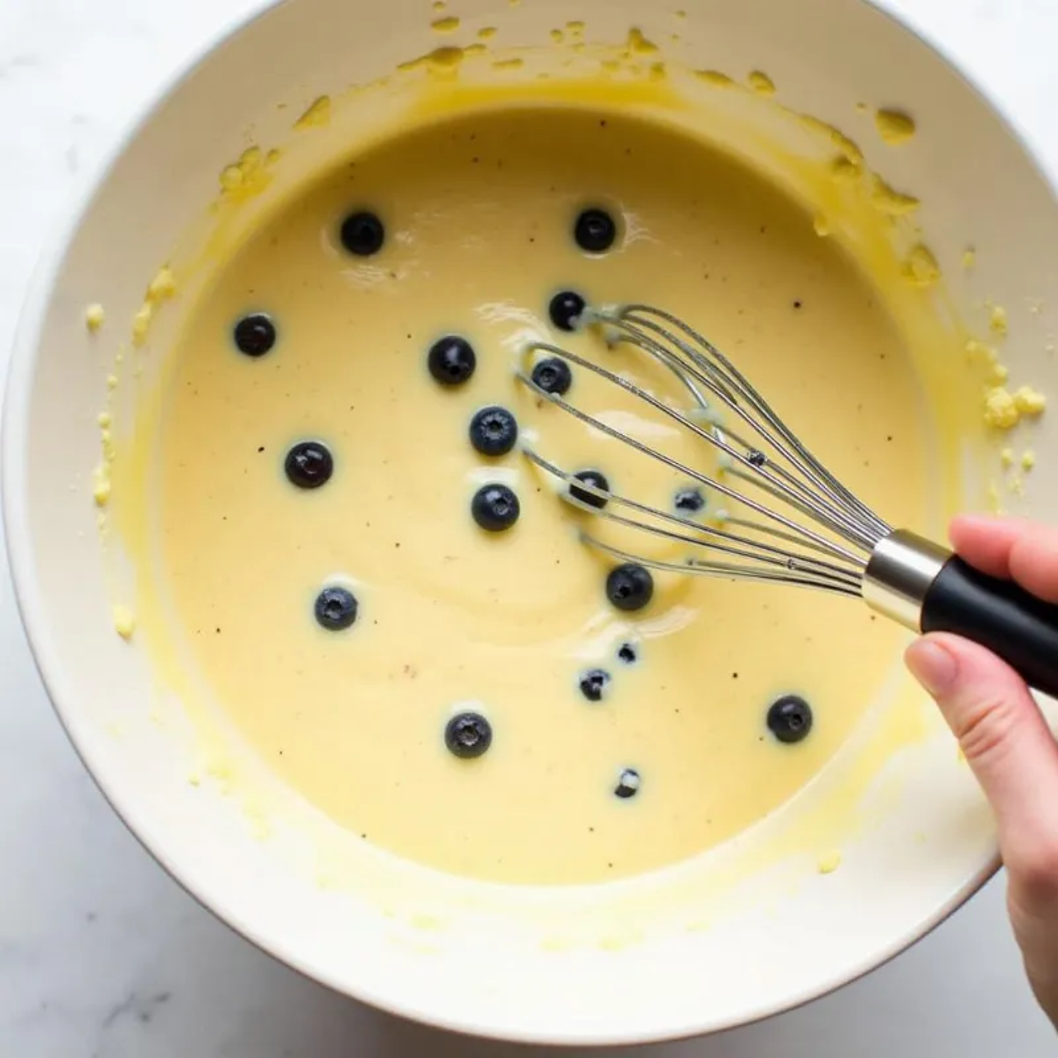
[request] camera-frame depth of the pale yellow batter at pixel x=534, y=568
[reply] approx. 527 millimetres
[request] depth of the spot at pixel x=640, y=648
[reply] approx. 530 millimetres
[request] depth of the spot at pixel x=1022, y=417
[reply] approx. 505 millimetres
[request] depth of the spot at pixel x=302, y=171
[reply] approx. 517 millimetres
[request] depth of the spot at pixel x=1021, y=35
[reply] approx. 528 millimetres
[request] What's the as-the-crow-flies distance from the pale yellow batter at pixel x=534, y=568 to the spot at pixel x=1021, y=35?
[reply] approx. 198 millimetres
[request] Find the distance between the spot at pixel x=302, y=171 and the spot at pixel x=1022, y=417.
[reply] approx. 202 millimetres
